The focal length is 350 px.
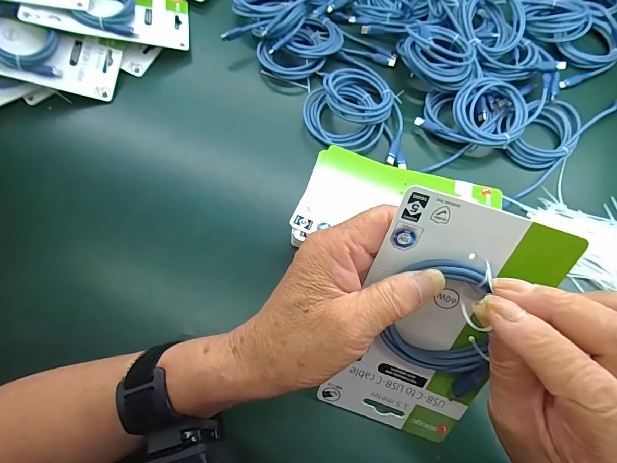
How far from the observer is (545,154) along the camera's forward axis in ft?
1.325

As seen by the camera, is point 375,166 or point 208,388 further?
point 375,166

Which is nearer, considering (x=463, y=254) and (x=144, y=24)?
(x=463, y=254)

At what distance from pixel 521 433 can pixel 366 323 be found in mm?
89

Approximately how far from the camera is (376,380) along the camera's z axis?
0.841 ft

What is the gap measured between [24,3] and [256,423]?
511 millimetres

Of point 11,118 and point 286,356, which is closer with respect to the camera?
point 286,356

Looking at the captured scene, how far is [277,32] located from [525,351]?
0.419 meters

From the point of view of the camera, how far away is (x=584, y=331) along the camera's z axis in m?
0.151

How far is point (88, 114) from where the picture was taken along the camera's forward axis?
0.416 m

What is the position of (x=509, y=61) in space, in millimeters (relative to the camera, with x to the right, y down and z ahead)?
(241, -203, 445)

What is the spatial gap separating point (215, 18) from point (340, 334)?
19.25 inches

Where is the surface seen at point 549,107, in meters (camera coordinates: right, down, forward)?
(0.272, -0.139, 0.420)

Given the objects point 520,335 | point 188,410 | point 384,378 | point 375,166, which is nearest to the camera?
point 520,335

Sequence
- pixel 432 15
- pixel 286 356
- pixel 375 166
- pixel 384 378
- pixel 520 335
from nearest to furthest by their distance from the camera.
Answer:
pixel 520 335, pixel 286 356, pixel 384 378, pixel 375 166, pixel 432 15

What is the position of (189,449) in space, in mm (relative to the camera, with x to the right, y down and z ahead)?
(-72, 132, 205)

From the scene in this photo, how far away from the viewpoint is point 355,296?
0.196 m

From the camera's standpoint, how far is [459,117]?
40.0 cm

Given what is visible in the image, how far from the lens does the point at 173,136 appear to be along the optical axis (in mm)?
428

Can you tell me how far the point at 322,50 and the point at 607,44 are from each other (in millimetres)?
356

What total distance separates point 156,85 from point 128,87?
0.111 ft

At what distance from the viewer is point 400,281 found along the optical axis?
0.201 meters

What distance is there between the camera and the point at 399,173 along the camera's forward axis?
1.166 feet
